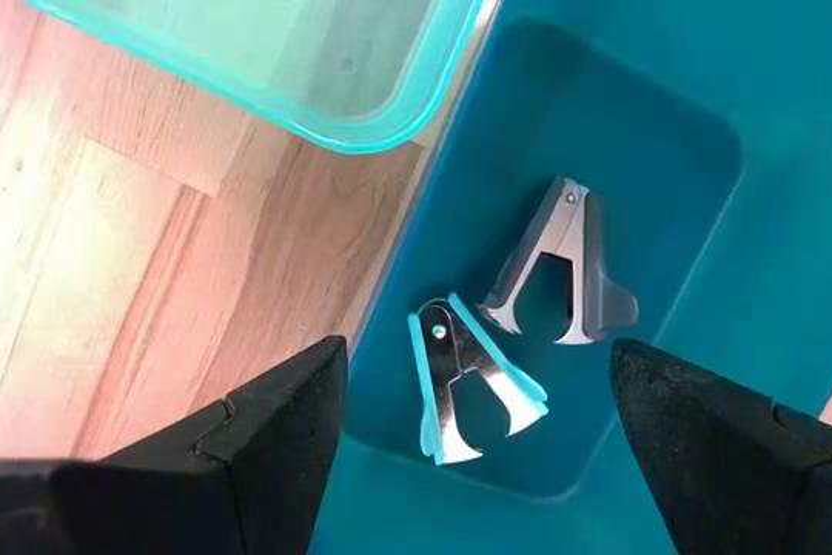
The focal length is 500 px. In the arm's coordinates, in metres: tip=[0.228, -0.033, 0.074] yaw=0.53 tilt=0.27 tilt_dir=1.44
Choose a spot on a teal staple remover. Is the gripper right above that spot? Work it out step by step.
Teal staple remover: pixel (441, 358)
Where the gripper would land: (432, 312)
Offset right in the picture ≈ 0.003 m
Offset up in the picture ≈ -0.015 m
Picture right, in the arm's axes = (cos(yaw), sin(yaw)) = (cos(0.53), sin(0.53)) = (0.863, 0.506)
Picture up, in the arm's axes = (-sin(yaw), cos(yaw)) = (-0.506, 0.863)
Move = offset right · picture right + offset up · picture up = 0.003 · (0.863, 0.506) + (-0.015) · (-0.506, 0.863) = (0.010, -0.011) m
Goal = tip + move = (0.228, -0.033) + (0.010, -0.011) = (0.238, -0.044) m
Length of the move = √(0.010² + (-0.011)²) = 0.015 m
Lined up (within 0.02 m)? 0.015 < 0.02, so yes
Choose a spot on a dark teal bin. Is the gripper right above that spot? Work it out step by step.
Dark teal bin: pixel (663, 139)
Where the gripper would land: (432, 312)
Offset right in the picture ≈ 0.087 m
Offset up in the picture ≈ 0.061 m
Picture right, in the arm's axes = (cos(yaw), sin(yaw)) = (cos(0.53), sin(0.53)) = (0.863, 0.506)
Picture up, in the arm's axes = (-sin(yaw), cos(yaw)) = (-0.506, 0.863)
Move = offset right · picture right + offset up · picture up = 0.087 · (0.863, 0.506) + 0.061 · (-0.506, 0.863) = (0.044, 0.097) m
Goal = tip + move = (0.228, -0.033) + (0.044, 0.097) = (0.272, 0.064) m
Length of the move = √(0.044² + 0.097²) = 0.107 m
Lined up (within 0.02 m)? 0.107 ≥ 0.02, so no
